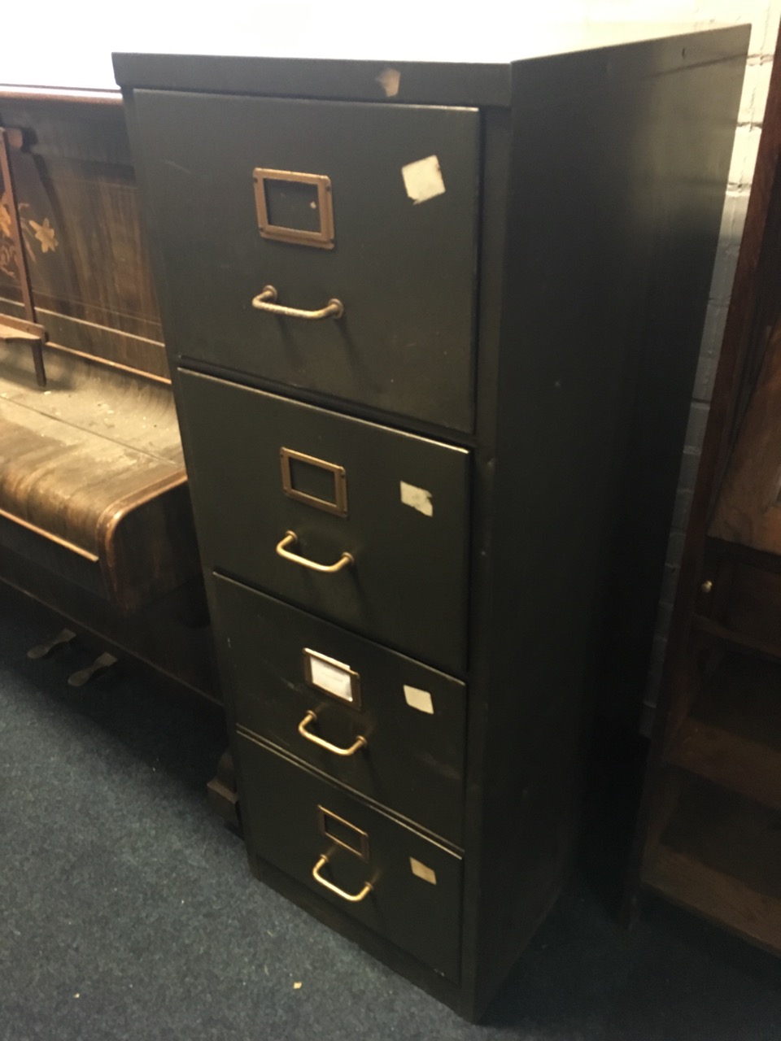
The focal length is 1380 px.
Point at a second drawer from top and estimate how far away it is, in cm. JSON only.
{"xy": [333, 514], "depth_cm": 162.8}
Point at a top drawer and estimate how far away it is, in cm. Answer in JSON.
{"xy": [363, 259], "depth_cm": 144.5}
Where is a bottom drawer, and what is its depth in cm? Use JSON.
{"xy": [353, 855], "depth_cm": 197.5}
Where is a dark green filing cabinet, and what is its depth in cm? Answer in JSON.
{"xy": [428, 443], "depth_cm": 150.1}
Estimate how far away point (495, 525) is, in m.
1.511
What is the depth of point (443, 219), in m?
1.374
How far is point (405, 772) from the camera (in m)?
1.792
